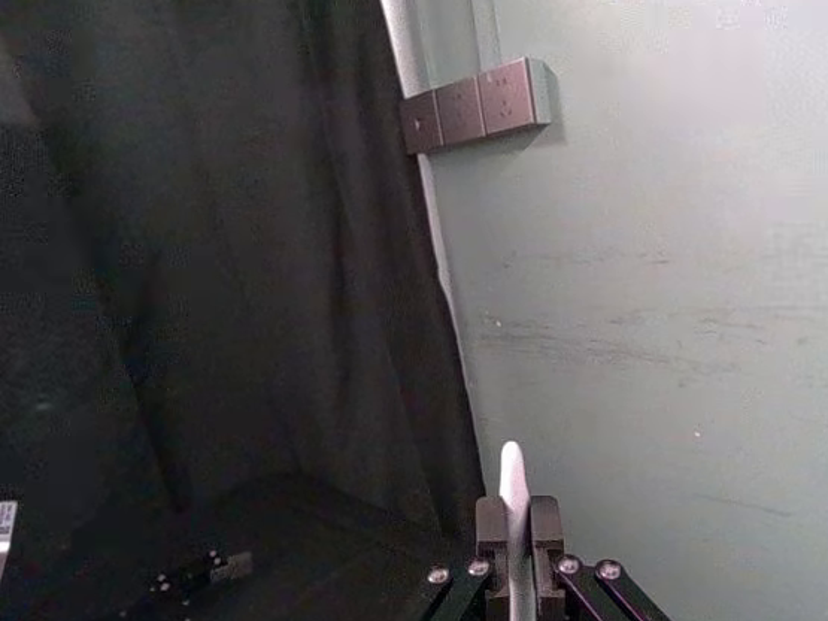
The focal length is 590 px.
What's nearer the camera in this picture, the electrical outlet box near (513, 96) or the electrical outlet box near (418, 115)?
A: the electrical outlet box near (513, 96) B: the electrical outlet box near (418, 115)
A

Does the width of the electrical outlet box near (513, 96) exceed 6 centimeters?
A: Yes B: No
A

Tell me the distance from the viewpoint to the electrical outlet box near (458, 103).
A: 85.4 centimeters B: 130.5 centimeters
A

